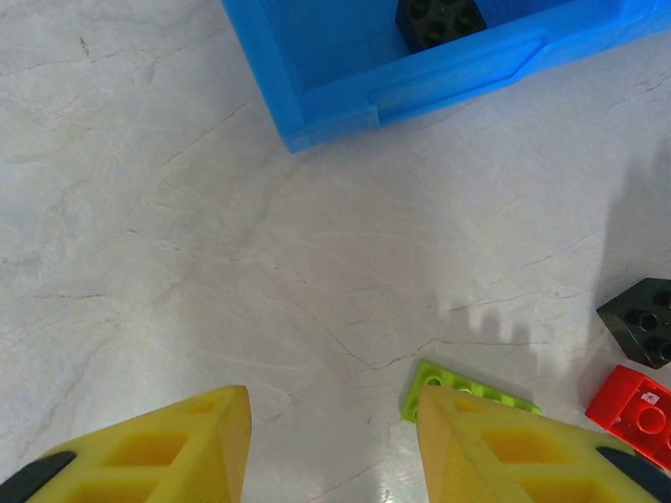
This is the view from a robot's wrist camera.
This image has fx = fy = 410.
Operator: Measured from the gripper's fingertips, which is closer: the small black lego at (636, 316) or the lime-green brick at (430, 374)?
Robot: the lime-green brick
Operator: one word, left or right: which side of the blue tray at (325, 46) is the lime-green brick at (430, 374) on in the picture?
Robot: right
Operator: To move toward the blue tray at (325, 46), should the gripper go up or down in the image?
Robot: up
